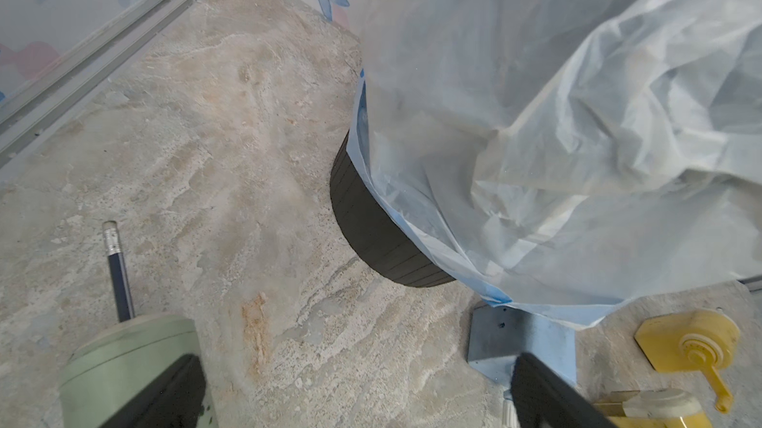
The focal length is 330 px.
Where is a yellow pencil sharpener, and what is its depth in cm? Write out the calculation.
Position in the image: (686, 342)
Edge pixels: (682, 371), (720, 312)
Apparent size = √((720 - 682)² + (371 - 312)²) = 70 px
Real size ≈ 8.2 cm
Distance from the camera = focal length × real size / apparent size = 330 × 8.2 / 70 = 38.7 cm
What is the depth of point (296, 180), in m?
0.327
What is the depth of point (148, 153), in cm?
27.8
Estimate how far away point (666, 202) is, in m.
0.153
